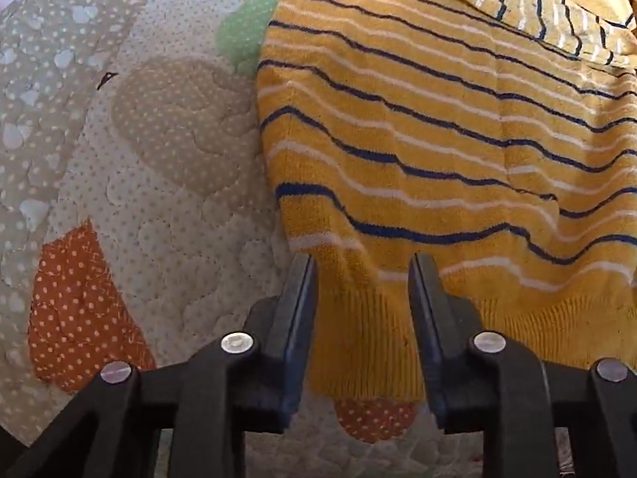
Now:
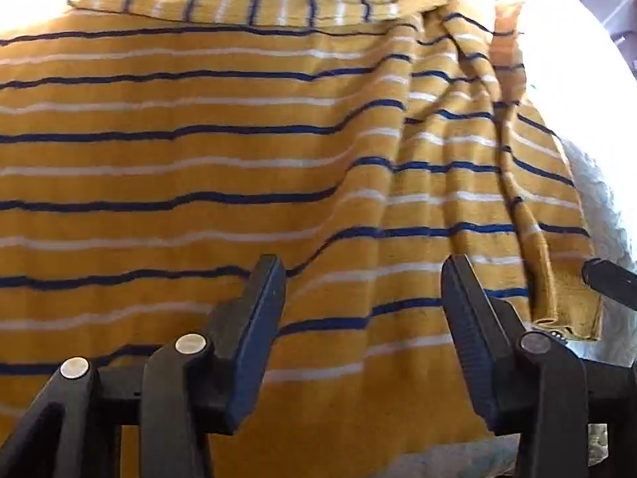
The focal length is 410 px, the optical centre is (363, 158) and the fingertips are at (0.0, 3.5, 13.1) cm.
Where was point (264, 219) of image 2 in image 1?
[565, 174]
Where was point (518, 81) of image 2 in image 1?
out of view
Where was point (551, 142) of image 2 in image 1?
out of view
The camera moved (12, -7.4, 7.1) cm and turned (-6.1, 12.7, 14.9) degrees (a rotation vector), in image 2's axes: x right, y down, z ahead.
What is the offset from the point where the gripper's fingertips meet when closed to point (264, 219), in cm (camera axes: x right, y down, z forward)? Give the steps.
Same point in image 1: (565, 174)
Lens distortion: too large to triangulate
Estimated depth ≈ 19.6 cm
Right of the camera ≈ -4.9 cm
Down from the camera ≈ 3.0 cm
From the fingertips = (right, down, depth) - fingertips = (-4.9, 3.0, 19.6) - (0.0, 3.5, 13.1) = (-4.9, -0.5, 6.5) cm
Between the fingers? no
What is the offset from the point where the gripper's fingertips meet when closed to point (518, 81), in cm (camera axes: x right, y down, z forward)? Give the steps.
Same point in image 1: out of view, so can't triangulate
Estimated depth ≈ 29.6 cm
Right of the camera ≈ 11.9 cm
Down from the camera ≈ -5.9 cm
From the fingertips = (right, down, depth) - fingertips = (11.9, -5.9, 29.6) - (0.0, 3.5, 13.1) = (11.9, -9.4, 16.5) cm
Between the fingers? no
